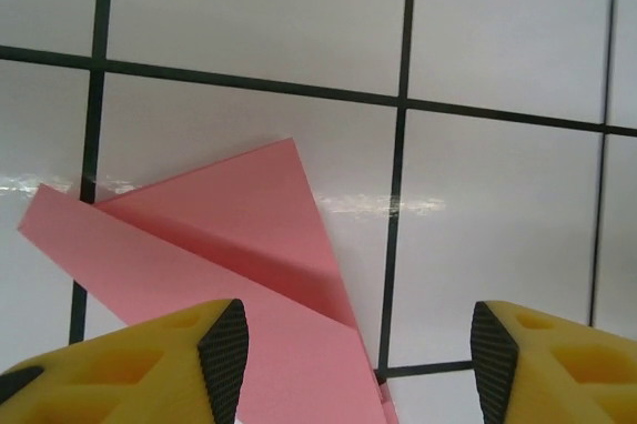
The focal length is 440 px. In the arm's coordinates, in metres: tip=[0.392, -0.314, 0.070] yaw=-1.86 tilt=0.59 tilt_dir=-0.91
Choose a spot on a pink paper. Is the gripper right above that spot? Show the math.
Pink paper: pixel (309, 374)
Where the gripper would land: (294, 261)
Error right in the picture ≈ 0.004 m
Error up in the picture ≈ -0.038 m
Picture right, in the arm's axes = (cos(yaw), sin(yaw)) = (cos(-1.86), sin(-1.86)) = (-0.285, -0.958)
Picture up, in the arm's axes = (-sin(yaw), cos(yaw)) = (0.958, -0.285)
Move = error right × picture right + error up × picture up = 0.004 × (-0.285, -0.958) + (-0.038) × (0.958, -0.285) = (-0.038, 0.007) m
New position = tip + move = (0.392, -0.314) + (-0.038, 0.007) = (0.354, -0.307) m
Length of the move = √((-0.038)² + 0.007²) = 0.039 m
Lined up (within 0.02 m)? 0.039 ≥ 0.02, so no
